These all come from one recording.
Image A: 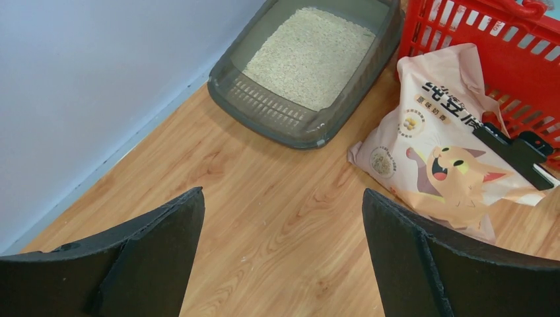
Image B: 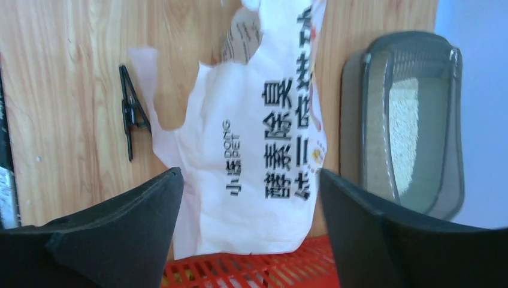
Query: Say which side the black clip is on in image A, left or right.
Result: Right
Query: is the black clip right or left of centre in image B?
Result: Left
